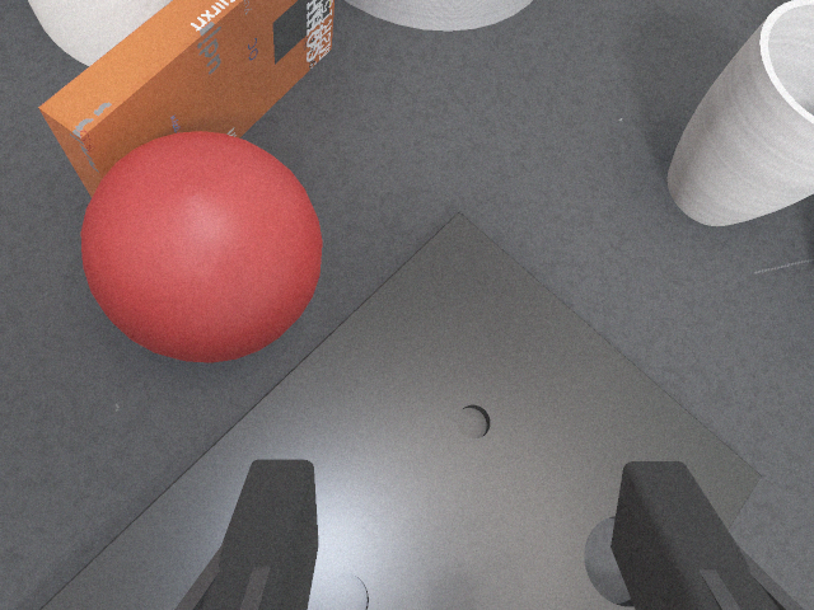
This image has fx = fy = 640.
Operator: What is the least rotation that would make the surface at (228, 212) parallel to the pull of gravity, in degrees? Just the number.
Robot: 69
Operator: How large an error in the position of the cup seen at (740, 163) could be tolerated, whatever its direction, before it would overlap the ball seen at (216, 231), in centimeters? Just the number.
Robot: 11.9
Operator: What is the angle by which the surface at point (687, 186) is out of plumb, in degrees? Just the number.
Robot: 14
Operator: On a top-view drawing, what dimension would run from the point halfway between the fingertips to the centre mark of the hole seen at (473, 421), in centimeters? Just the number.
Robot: 3.2
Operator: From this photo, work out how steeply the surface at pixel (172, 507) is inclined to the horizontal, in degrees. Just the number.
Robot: 0
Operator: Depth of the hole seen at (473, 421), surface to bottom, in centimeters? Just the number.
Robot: 0.4
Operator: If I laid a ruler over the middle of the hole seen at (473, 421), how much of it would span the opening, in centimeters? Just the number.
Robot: 0.9
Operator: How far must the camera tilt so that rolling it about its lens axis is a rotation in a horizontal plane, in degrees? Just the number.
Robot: 23
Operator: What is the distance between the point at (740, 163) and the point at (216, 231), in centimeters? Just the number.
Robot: 14.7
